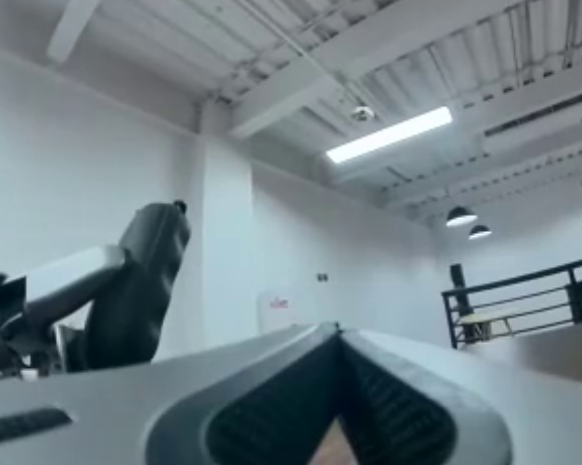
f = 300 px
Which object lies further away from the lens, the surface at x=176, y=13 or the surface at x=127, y=99? Tell me briefly. -> The surface at x=127, y=99, I'd say.
Which has the lower depth value, the surface at x=83, y=39 or the surface at x=442, y=11? Answer in a sentence. -> Pretty sure it's the surface at x=442, y=11.
What's the distance from my viewpoint to the surface at x=299, y=113? Answer in feet. Tell me briefly. -> 10.4 ft or so.
What's the z-distance of the surface at x=79, y=47 from the camera? Answer in feet. Answer in a sentence. -> The surface at x=79, y=47 sits about 6.4 ft away.
